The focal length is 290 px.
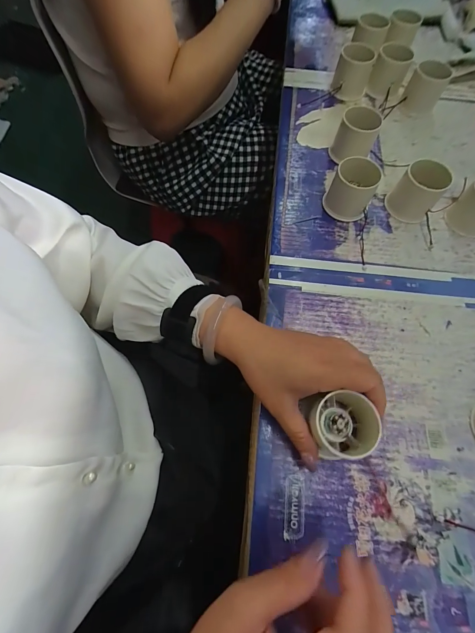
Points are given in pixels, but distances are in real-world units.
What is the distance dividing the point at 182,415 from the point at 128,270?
0.584 ft

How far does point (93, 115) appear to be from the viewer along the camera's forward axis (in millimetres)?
542

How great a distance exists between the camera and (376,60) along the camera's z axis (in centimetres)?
42.1

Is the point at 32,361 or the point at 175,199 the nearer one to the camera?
the point at 32,361

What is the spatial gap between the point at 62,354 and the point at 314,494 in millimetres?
231

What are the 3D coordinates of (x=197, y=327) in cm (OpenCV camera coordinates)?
(-3.7, 1.0, 26.7)

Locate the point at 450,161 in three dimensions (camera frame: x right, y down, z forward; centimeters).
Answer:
(31.3, -22.8, 42.0)

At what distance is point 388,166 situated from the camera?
39.6 cm

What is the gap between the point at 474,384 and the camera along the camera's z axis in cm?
28.4

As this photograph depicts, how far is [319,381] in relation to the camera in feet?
0.746

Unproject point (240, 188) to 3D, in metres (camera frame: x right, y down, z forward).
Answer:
(0.006, -0.263, 0.587)

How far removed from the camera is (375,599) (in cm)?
14.9

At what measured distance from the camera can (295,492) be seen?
24.7cm

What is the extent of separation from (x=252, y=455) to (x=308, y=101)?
505mm

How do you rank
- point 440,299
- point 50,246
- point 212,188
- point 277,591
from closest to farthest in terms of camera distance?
1. point 277,591
2. point 50,246
3. point 440,299
4. point 212,188

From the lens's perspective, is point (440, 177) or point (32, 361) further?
point (440, 177)

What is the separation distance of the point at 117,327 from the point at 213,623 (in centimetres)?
23.6

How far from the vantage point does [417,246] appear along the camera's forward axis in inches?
13.67

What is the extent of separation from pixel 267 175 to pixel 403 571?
0.601 meters

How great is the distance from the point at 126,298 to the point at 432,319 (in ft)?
1.050

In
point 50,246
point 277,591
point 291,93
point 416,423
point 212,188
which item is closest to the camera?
point 277,591

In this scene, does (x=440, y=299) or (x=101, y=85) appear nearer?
(x=440, y=299)

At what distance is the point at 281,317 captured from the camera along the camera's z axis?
1.023 ft
